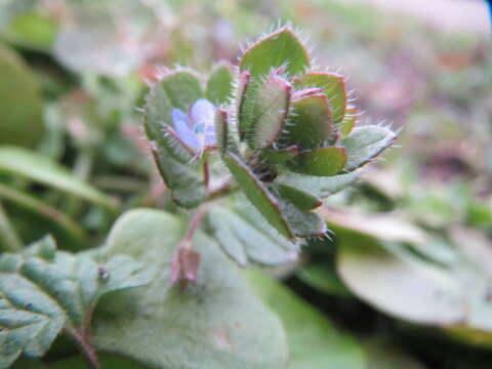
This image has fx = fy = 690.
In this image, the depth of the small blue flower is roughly 2.4 in.
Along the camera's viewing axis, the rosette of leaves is 2.3 in out.
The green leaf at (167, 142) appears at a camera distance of 2.5 in.
